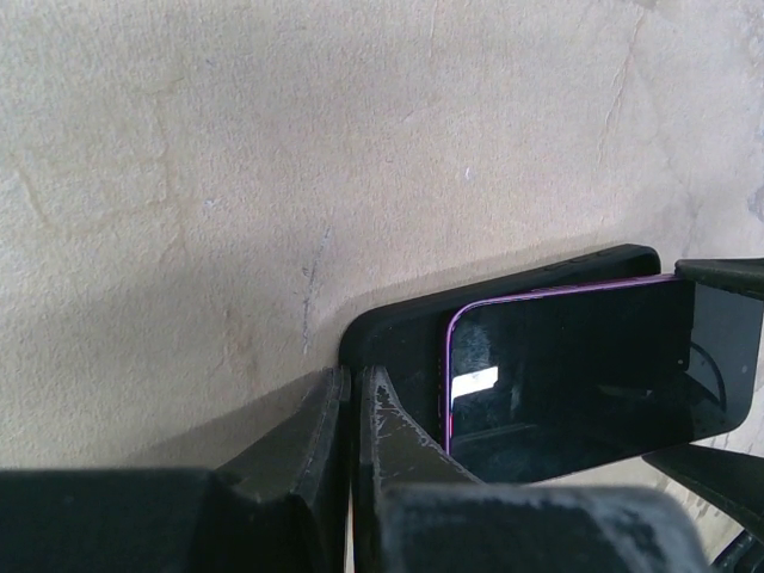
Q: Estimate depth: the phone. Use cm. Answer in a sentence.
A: Its depth is about 18.2 cm.
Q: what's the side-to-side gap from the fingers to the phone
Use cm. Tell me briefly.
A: 8.4 cm to the right, more or less.
